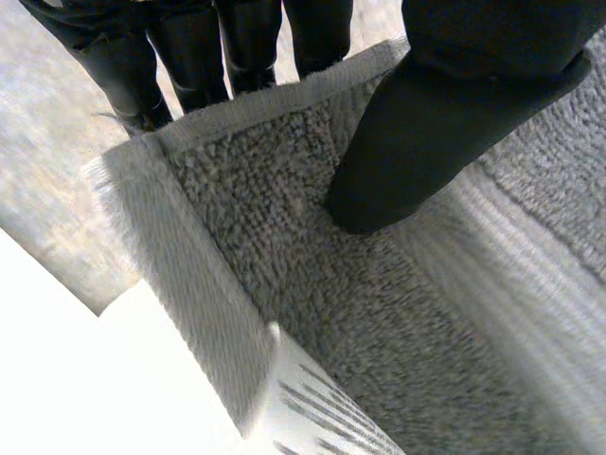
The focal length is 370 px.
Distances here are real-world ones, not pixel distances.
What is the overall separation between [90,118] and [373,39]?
0.51 meters

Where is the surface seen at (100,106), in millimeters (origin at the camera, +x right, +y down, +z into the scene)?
(-318, -194, 577)

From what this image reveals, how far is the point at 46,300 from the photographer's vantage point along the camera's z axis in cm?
55.2

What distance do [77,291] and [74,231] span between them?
0.352ft

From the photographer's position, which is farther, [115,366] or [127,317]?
[127,317]

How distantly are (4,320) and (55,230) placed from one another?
19.0 cm

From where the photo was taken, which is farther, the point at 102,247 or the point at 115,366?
the point at 102,247

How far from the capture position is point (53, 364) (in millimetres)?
481

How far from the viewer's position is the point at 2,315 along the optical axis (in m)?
0.46

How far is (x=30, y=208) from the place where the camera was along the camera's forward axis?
58.5 cm

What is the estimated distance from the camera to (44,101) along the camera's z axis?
55.4 centimetres

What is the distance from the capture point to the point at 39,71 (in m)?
0.54

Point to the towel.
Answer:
[379, 313]

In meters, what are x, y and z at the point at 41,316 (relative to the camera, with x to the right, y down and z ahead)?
(-0.370, 0.121, 0.519)

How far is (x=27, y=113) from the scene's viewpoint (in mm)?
550

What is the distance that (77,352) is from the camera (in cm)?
52.9

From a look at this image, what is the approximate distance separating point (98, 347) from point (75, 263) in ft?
0.56
